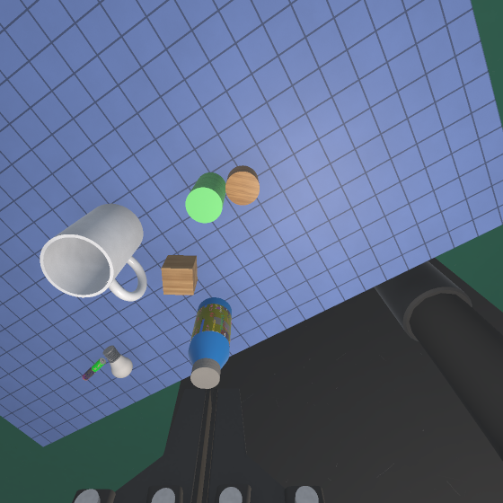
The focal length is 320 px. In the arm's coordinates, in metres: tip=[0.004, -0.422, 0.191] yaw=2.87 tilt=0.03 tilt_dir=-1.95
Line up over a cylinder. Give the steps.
Cylinder: pixel (242, 185)
Going straight down, the gripper lands at: (235, 187)
Error right in the picture ~ 0.008 m
Error up in the picture ~ 0.002 m
Picture right, in the arm's axes = (cos(yaw), sin(yaw)) = (cos(2.87), sin(2.87)) = (-0.963, 0.268)
Picture up, in the arm's axes = (-sin(yaw), cos(yaw)) = (-0.268, -0.963)
Move = error right * picture right + error up * picture up = 0.008 * (-0.963, 0.268) + 0.002 * (-0.268, -0.963) = (-0.008, 0.000) m
New position = tip + move = (0.004, -0.422) + (-0.008, 0.000) = (-0.004, -0.422) m
Length of the move = sqrt((-0.008)**2 + 0.000**2) = 0.008 m
Lined up already (within 0.02 m)? 0.008 < 0.02, so yes
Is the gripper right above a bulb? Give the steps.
Bulb: pixel (118, 362)
Going straight down, the gripper lands at: (235, 187)
Error right in the picture ~ -0.166 m
Error up in the picture ~ -0.246 m
Picture right, in the arm's axes = (cos(yaw), sin(yaw)) = (cos(2.87), sin(2.87)) = (-0.963, 0.268)
Picture up, in the arm's axes = (-sin(yaw), cos(yaw)) = (-0.268, -0.963)
Move = error right * picture right + error up * picture up = -0.166 * (-0.963, 0.268) + (-0.246) * (-0.268, -0.963) = (0.226, 0.192) m
New position = tip + move = (0.004, -0.422) + (0.226, 0.192) = (0.230, -0.230) m
Length of the move = sqrt(0.226**2 + 0.192**2) = 0.297 m
Lined up (within 0.02 m)? 0.297 >= 0.02, so no
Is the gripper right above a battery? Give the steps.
Battery: pixel (93, 369)
Going straight down, the gripper lands at: (235, 187)
Error right in the picture ~ -0.209 m
Error up in the picture ~ -0.269 m
Picture right, in the arm's axes = (cos(yaw), sin(yaw)) = (cos(2.87), sin(2.87)) = (-0.963, 0.268)
Picture up, in the arm's axes = (-sin(yaw), cos(yaw)) = (-0.268, -0.963)
Move = error right * picture right + error up * picture up = -0.209 * (-0.963, 0.268) + (-0.269) * (-0.268, -0.963) = (0.273, 0.203) m
New position = tip + move = (0.004, -0.422) + (0.273, 0.203) = (0.277, -0.219) m
Length of the move = sqrt(0.273**2 + 0.203**2) = 0.340 m
Lined up (within 0.02 m)? 0.340 >= 0.02, so no
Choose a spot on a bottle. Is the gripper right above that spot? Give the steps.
Bottle: pixel (210, 342)
Going straight down, the gripper lands at: (235, 187)
Error right in the picture ~ -0.029 m
Error up in the picture ~ -0.158 m
Picture right, in the arm's axes = (cos(yaw), sin(yaw)) = (cos(2.87), sin(2.87)) = (-0.963, 0.268)
Picture up, in the arm's axes = (-sin(yaw), cos(yaw)) = (-0.268, -0.963)
Move = error right * picture right + error up * picture up = -0.029 * (-0.963, 0.268) + (-0.158) * (-0.268, -0.963) = (0.070, 0.144) m
New position = tip + move = (0.004, -0.422) + (0.070, 0.144) = (0.074, -0.278) m
Length of the move = sqrt(0.070**2 + 0.144**2) = 0.160 m
Lined up (within 0.02 m)? 0.160 >= 0.02, so no
